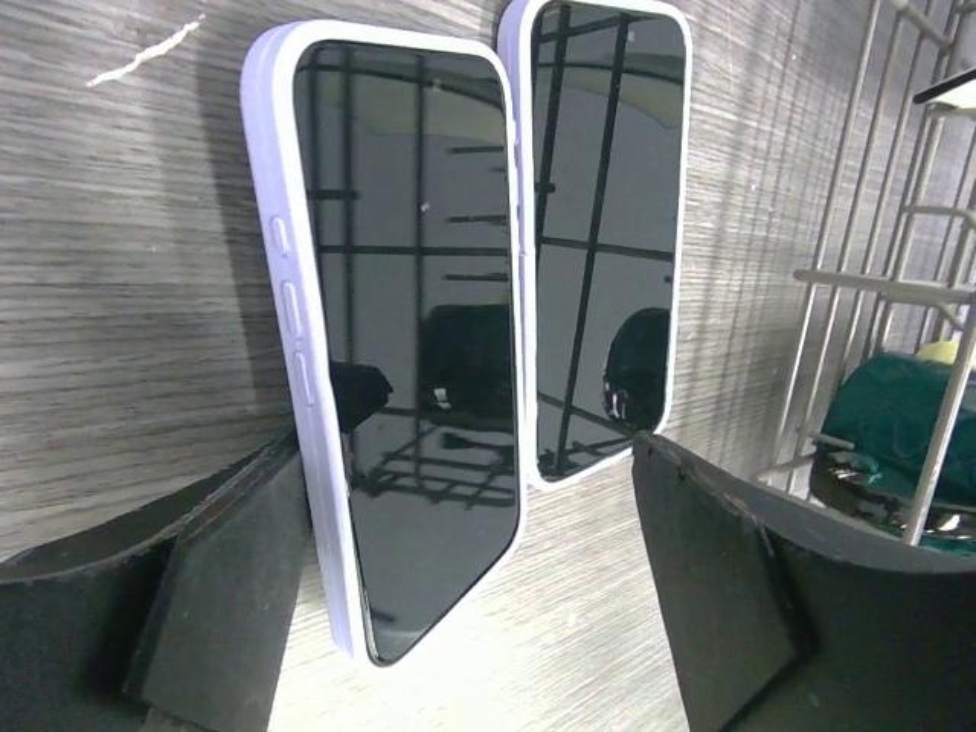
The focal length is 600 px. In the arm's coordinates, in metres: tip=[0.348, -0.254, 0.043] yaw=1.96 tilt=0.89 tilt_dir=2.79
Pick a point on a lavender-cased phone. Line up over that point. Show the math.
Lavender-cased phone: pixel (404, 351)
Going straight down, the gripper lands at: (451, 431)
Error right in the picture ≈ -0.013 m
Error up in the picture ≈ 0.024 m
Picture right, in the arm's axes = (cos(yaw), sin(yaw)) = (cos(1.96), sin(1.96)) = (-0.379, 0.925)
Picture up, in the arm's axes = (-sin(yaw), cos(yaw)) = (-0.925, -0.379)
Move = error right · picture right + error up · picture up = -0.013 · (-0.379, 0.925) + 0.024 · (-0.925, -0.379) = (-0.017, -0.021) m
New position = tip + move = (0.348, -0.254) + (-0.017, -0.021) = (0.331, -0.275) m
Length of the move = √((-0.017)² + (-0.021)²) = 0.027 m
Lined up already (within 0.02 m)? 0.027 ≥ 0.02, so no
